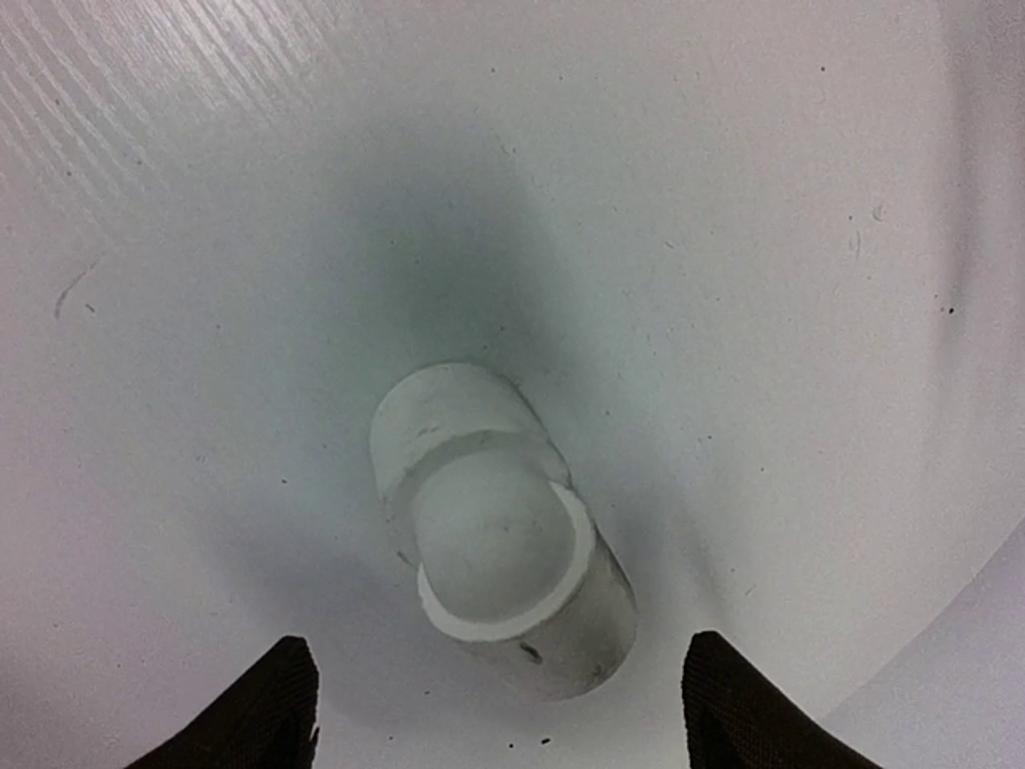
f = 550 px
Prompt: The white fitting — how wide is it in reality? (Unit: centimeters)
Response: 3

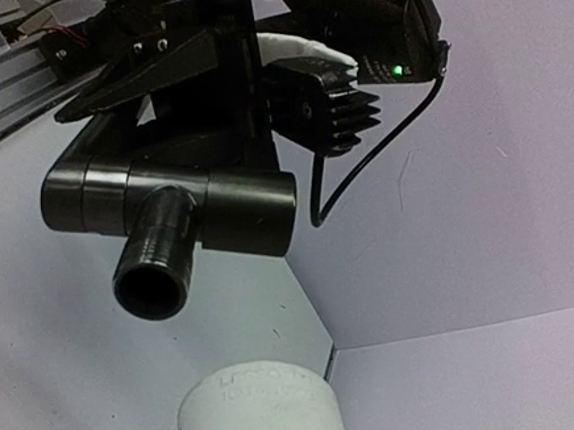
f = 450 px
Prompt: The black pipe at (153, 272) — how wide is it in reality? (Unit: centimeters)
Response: 2

